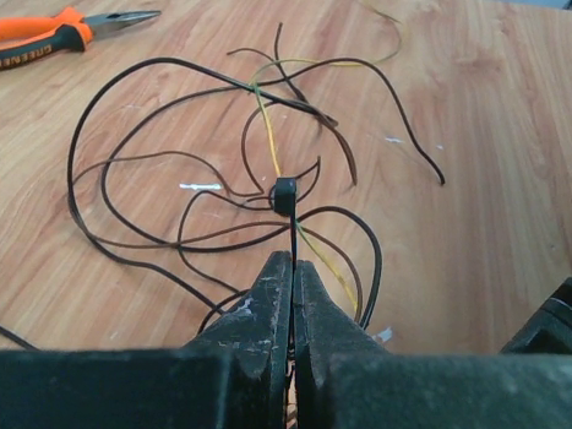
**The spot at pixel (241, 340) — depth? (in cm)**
8.4 cm.

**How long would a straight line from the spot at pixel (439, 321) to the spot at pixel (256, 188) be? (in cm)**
13.4 cm.

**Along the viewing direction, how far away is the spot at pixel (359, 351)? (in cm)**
7.8 cm.

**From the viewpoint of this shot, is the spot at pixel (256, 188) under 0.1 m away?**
No.

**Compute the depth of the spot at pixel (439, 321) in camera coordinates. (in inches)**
9.6 in.

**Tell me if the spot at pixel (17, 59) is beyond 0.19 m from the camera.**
Yes.

